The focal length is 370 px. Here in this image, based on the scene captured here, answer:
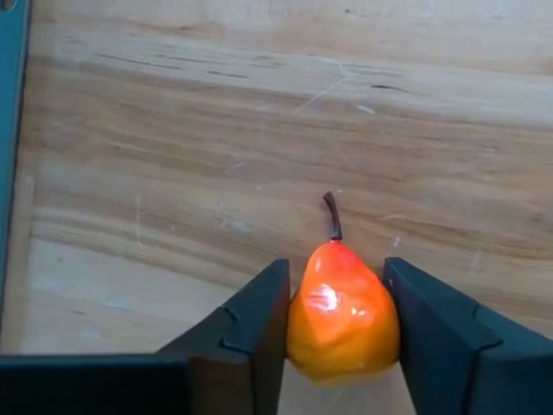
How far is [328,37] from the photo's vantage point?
0.109m

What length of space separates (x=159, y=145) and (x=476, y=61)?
0.325 ft

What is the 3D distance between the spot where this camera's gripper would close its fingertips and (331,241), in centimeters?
1.0

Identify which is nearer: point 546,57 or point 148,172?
point 546,57

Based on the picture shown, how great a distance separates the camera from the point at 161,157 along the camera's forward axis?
12.4 cm

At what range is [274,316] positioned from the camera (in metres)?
0.076

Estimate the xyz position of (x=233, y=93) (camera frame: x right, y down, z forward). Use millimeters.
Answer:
(-13, -35, 117)

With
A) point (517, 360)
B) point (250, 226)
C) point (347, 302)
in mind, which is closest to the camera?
point (517, 360)

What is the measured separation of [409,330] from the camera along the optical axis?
0.083 meters

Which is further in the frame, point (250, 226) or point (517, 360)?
point (250, 226)

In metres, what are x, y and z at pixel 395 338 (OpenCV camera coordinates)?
(0.029, 0.032, 0.088)

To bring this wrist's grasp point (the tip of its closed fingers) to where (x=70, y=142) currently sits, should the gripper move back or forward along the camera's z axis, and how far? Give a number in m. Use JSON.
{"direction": "forward", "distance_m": 0.023}

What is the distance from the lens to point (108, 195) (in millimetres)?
130

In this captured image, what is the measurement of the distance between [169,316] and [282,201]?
0.055 m

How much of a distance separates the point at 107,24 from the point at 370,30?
0.084 metres

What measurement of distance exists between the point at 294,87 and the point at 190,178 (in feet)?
0.143

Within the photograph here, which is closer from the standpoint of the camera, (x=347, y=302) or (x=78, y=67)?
(x=347, y=302)

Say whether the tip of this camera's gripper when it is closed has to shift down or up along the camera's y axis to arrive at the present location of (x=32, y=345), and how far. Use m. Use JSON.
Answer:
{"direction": "down", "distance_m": 0.031}

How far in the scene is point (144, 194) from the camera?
12.7cm

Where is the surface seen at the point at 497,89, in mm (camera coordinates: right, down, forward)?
(62, -33, 100)

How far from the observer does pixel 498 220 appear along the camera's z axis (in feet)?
0.336

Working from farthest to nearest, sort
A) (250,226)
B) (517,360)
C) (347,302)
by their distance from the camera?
(250,226) → (347,302) → (517,360)

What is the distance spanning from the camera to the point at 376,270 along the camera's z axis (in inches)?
4.39

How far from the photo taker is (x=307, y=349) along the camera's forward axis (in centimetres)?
8.7

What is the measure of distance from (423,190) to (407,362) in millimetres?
48

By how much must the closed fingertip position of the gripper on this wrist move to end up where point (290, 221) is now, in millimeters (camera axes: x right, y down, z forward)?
(-15, -14, 8)
